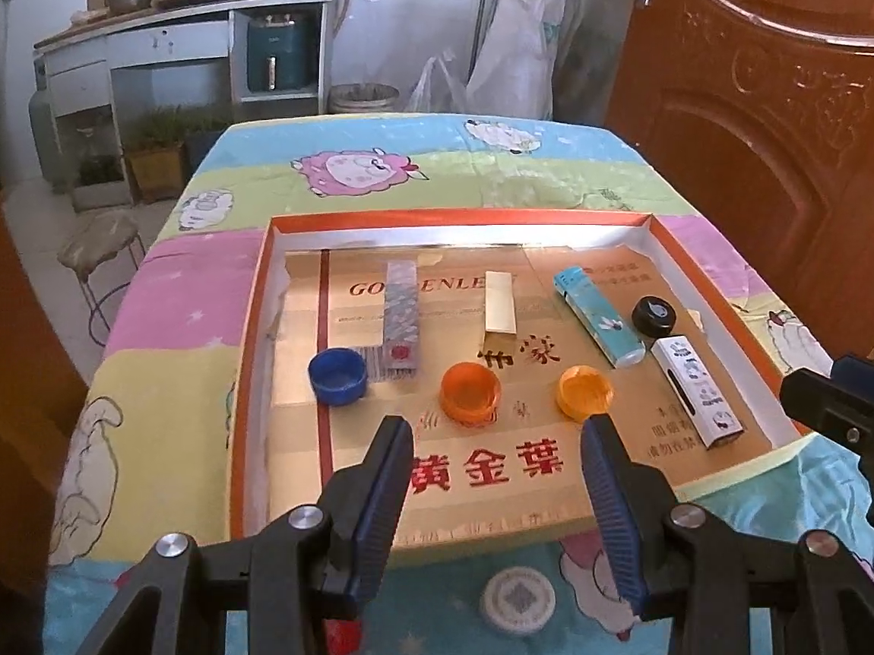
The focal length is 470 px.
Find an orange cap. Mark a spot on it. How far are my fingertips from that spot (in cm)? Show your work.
Where the fingertips would meet: at (500, 427), depth ~ 13.1 cm
Orange cap: at (468, 393), depth ~ 23.1 cm
Ahead = object depth - fingertip depth = 23.1 - 13.1 = 10.0 cm
Right of the fingertips ~ -1.6 cm
Down from the fingertips ~ 0.9 cm
Total distance = sqrt(ahead**2 + right**2 + down**2) = sqrt(10.0**2 + (-1.6)**2 + 0.9**2) = 10.2 cm
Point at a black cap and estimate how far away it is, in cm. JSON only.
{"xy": [654, 318], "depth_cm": 29.5}
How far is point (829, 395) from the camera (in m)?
0.13
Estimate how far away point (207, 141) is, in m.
1.41
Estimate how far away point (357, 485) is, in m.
0.09
